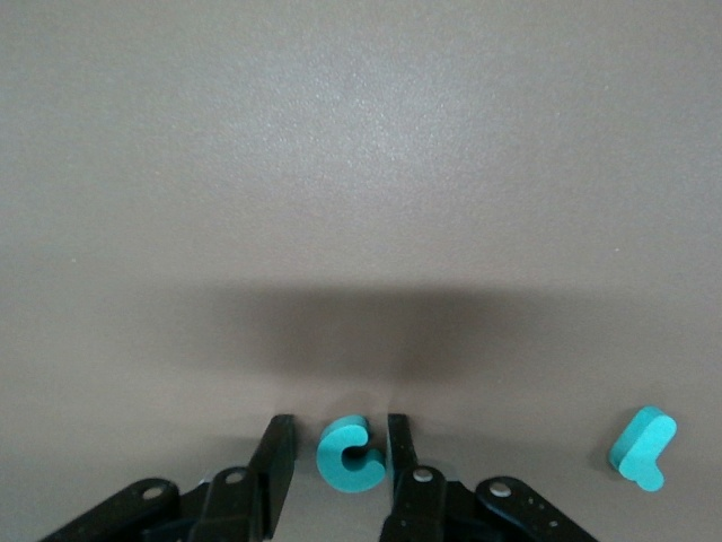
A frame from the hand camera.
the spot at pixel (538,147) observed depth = 5.5 inches
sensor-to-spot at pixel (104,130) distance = 5.7 inches
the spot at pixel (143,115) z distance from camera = 5.7 inches
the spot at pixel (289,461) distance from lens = 6.0 inches
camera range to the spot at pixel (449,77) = 5.5 inches
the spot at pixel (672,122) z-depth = 5.5 inches
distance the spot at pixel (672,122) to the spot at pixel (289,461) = 6.7 inches
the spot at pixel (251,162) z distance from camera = 5.7 inches
